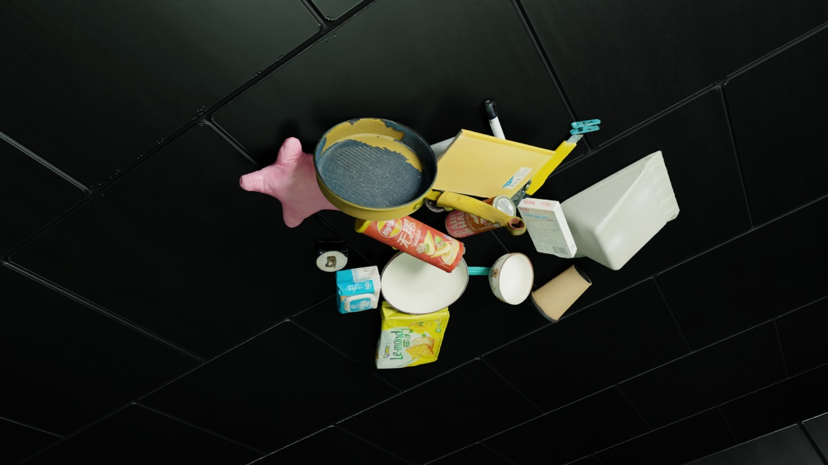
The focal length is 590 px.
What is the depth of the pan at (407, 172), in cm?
92.0
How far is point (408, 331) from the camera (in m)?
1.387
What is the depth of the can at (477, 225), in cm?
113.1
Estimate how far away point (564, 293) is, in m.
1.353
